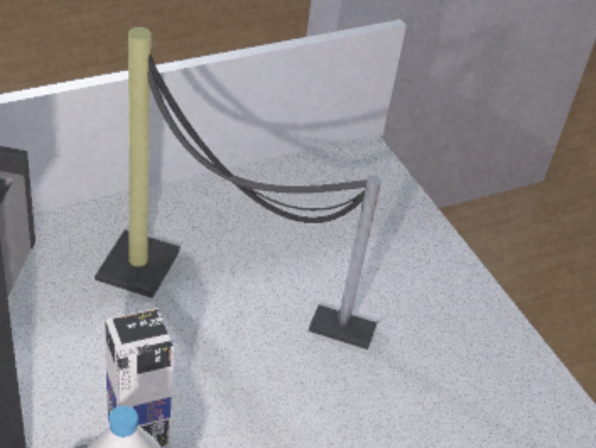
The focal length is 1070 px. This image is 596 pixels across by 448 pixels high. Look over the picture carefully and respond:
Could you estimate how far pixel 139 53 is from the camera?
55.90 inches

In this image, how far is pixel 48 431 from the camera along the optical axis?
1.46m

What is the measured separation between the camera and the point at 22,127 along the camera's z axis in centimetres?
165.2

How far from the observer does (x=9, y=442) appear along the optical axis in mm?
1255

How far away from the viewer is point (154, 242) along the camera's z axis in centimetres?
173.7

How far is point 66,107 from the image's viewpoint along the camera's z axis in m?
1.67

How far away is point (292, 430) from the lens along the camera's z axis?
1.51 metres

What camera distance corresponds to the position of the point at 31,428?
146.4 cm
